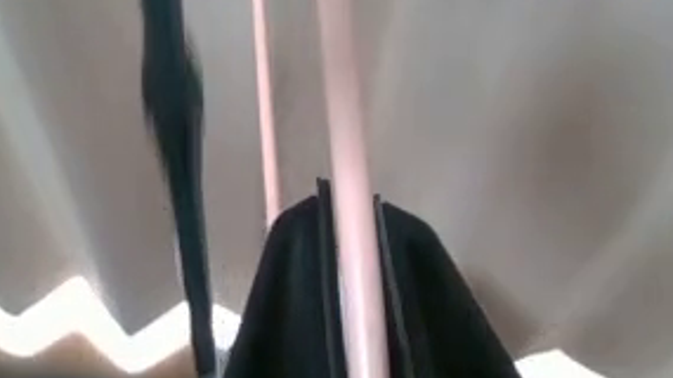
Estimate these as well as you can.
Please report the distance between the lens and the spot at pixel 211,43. That's 24.7 inches.
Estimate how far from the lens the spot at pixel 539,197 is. Roughly 32.1 inches.
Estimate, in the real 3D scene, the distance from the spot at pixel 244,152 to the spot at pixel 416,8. Looks like 9.5 inches.
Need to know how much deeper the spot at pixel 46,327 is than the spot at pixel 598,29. 18.6 inches.
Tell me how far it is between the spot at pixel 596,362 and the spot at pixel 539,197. About 15.8 inches, straight-line.
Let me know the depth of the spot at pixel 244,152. I'd estimate 29.8 inches.
